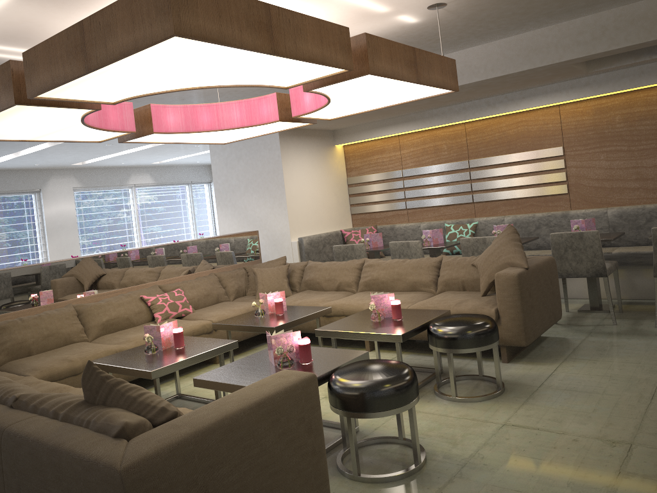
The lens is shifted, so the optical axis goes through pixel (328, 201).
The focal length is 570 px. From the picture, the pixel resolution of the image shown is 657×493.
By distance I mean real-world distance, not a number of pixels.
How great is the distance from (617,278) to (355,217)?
3604 mm

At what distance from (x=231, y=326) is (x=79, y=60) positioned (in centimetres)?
236

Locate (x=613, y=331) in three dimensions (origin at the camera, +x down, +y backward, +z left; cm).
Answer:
(99, -433, -217)

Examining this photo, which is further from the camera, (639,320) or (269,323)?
(639,320)

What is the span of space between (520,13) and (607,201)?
2468 millimetres

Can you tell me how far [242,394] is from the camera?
6.19ft

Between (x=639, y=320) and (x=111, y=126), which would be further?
(x=639, y=320)

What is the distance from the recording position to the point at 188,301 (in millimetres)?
5074

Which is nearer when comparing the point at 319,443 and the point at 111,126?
the point at 319,443

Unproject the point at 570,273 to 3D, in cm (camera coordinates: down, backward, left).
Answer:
(59, -466, -199)

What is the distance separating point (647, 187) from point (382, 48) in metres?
3.78

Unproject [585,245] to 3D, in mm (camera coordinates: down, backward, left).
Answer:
(352, -4575, -2073)

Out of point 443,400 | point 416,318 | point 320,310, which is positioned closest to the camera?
point 443,400

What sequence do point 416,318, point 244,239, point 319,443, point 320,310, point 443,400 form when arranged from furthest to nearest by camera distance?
point 244,239 > point 320,310 > point 416,318 > point 443,400 > point 319,443

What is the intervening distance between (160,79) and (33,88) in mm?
602

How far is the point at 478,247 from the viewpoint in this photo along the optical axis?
16.8ft

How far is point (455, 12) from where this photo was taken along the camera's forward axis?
415 centimetres

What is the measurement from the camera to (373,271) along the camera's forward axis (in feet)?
16.5

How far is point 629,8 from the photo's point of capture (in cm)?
444

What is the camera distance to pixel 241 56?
248cm

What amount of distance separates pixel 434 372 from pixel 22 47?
11.5 feet

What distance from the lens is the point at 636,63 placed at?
5277 millimetres

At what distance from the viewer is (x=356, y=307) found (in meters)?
4.55
